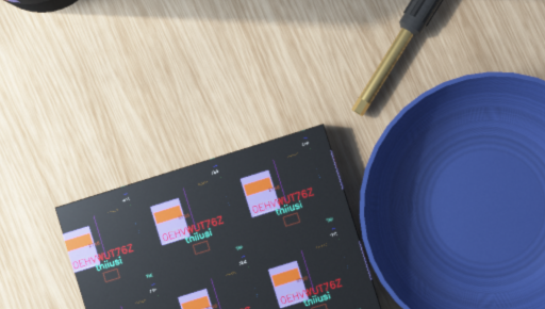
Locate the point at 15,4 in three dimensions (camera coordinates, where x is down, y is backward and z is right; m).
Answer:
(-0.104, -0.698, -0.178)

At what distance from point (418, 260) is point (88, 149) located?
0.25 metres

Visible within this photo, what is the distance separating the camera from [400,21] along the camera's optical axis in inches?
27.71

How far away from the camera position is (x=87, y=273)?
0.70 metres

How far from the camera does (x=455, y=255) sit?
0.71m

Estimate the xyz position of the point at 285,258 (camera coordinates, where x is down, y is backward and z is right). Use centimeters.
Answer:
(7.1, -69.6, 0.9)

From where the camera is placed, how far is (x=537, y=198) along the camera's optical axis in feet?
2.33

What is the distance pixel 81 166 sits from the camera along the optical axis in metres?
0.72

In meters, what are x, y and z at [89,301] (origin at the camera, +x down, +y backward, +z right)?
(0.101, -0.701, -0.126)

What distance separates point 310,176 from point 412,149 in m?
0.07

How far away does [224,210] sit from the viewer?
2.290 ft

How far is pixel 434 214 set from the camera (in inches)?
28.00

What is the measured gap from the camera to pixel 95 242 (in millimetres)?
701

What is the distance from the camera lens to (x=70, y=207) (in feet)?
2.30
